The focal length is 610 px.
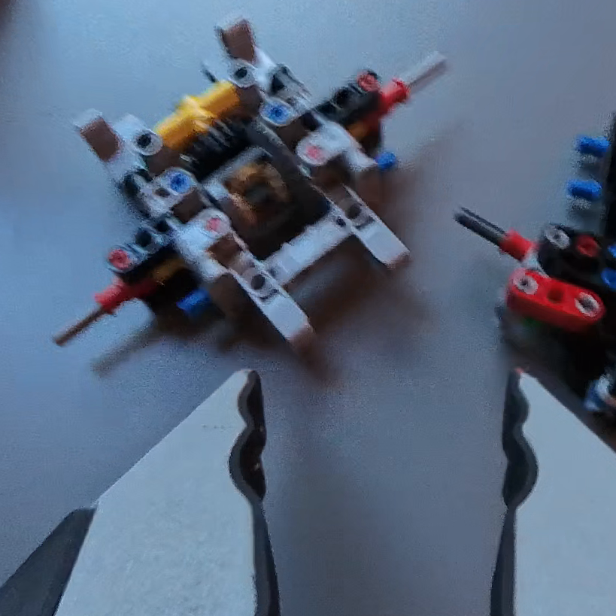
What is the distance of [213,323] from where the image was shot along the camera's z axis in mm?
183

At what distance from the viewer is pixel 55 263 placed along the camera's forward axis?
197 millimetres

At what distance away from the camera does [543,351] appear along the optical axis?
0.550 feet

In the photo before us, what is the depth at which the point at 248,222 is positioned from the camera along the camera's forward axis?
17.5cm

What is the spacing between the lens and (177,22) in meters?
0.23

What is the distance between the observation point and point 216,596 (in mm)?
73

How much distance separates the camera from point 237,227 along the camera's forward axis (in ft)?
0.58
